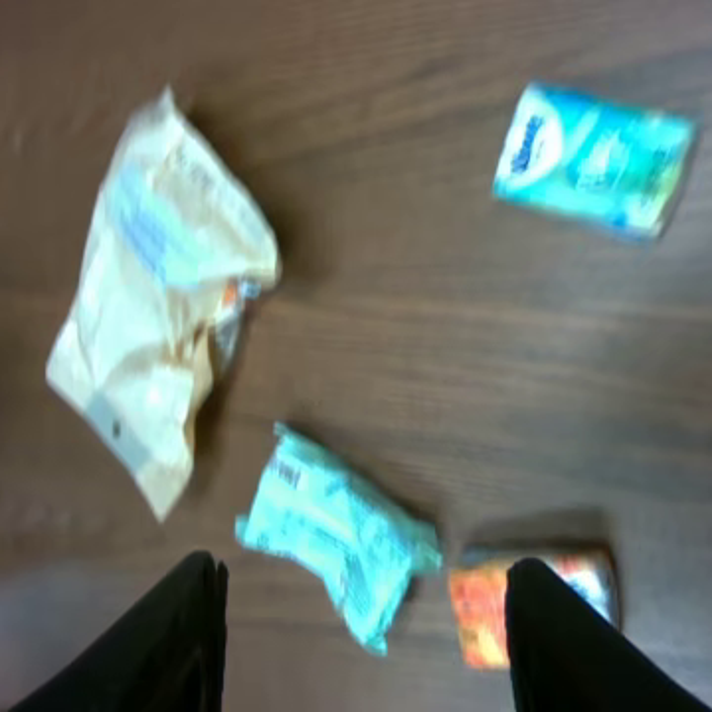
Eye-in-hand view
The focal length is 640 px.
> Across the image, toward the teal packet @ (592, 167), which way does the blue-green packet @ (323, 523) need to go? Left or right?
right
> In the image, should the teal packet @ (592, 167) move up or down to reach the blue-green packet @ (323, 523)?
down
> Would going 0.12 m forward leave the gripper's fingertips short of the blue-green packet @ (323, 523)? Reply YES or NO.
YES
